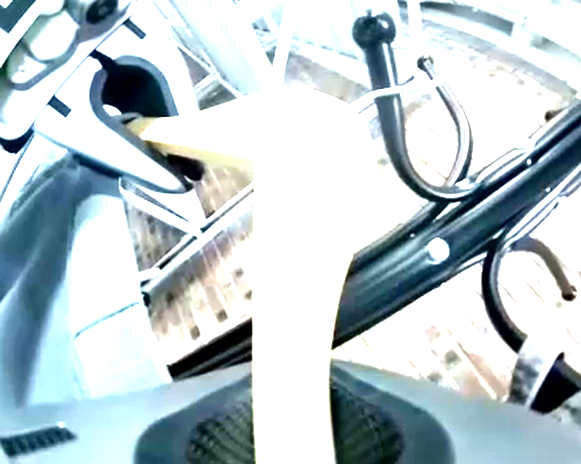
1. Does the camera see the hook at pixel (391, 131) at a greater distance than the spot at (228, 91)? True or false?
False.
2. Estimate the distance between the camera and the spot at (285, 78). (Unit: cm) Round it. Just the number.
111
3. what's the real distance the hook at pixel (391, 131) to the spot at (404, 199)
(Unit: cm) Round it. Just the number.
62
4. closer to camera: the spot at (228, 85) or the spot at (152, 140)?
spot at (152, 140)
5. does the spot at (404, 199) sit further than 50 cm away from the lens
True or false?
True.
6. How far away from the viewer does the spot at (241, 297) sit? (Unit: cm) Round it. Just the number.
75
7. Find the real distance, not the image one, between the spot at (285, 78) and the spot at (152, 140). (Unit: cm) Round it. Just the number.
121
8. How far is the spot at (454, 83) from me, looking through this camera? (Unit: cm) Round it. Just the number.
75
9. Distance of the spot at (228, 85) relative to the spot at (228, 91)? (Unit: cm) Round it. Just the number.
6
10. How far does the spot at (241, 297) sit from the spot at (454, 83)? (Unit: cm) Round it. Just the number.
110
